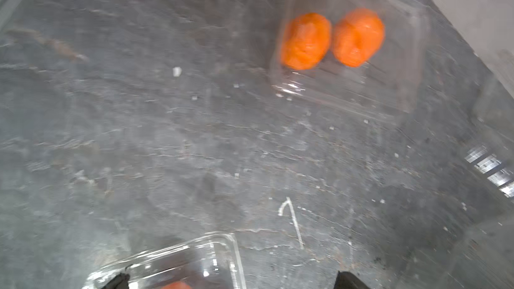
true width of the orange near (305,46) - 5 centimeters
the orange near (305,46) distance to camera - 23 centimeters
